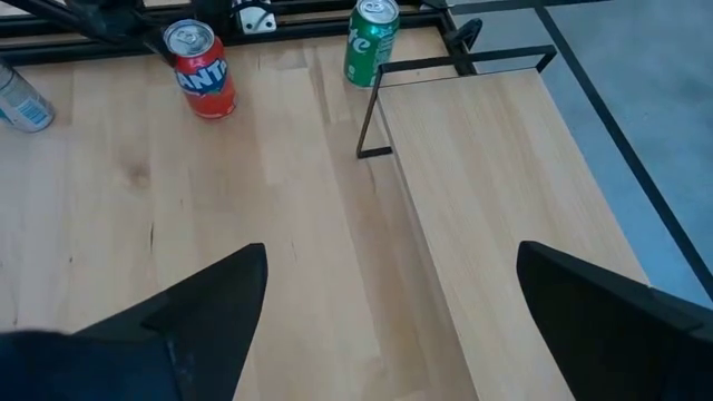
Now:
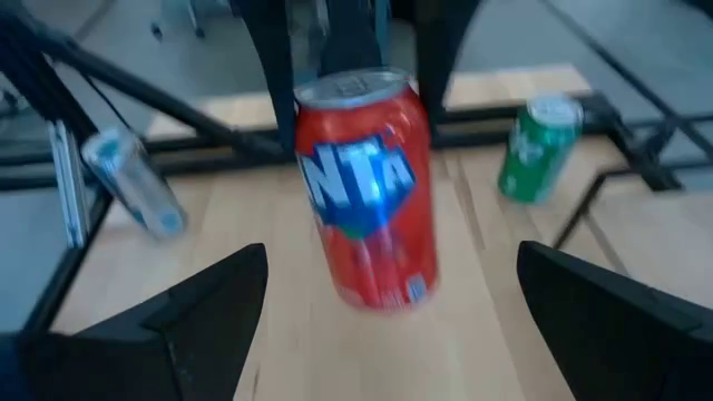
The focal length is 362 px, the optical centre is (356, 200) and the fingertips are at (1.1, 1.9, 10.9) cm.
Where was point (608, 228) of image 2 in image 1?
[387, 110]
